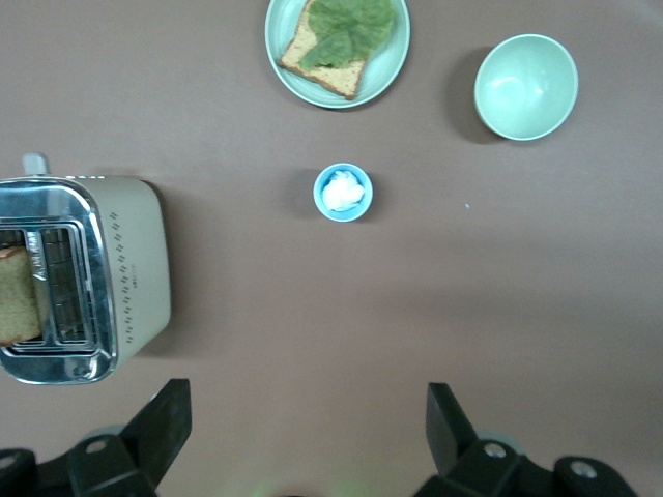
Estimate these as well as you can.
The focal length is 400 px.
1. how far away is point (259, 70) from the camera in this shot
Report lengths in cm. Round it.
Its depth is about 59 centimeters.
2. Between point (514, 101) and point (60, 100), what's the distance in cm? Round it.
Around 67 centimeters, point to point.
3. What is the distance between the camera and point (514, 101) in cm? Round it.
Somewhere near 58 centimeters.
